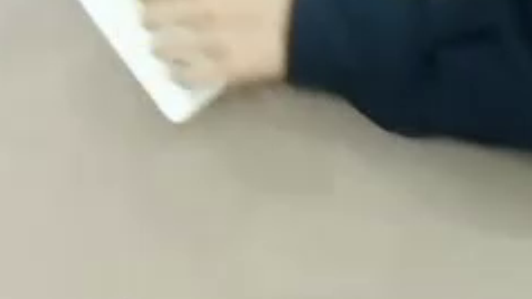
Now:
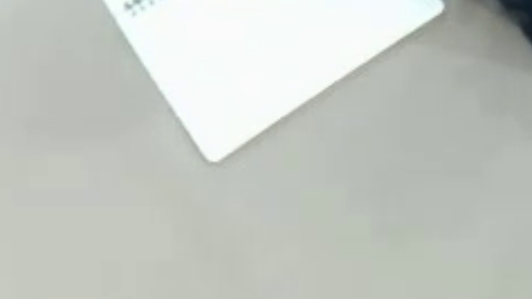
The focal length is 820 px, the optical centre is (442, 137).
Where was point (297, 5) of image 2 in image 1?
out of view
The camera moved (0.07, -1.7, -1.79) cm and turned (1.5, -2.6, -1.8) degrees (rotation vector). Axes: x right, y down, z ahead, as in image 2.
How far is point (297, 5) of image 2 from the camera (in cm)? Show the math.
In image 1: out of view, so can't triangulate
Estimated depth ≈ 60.5 cm
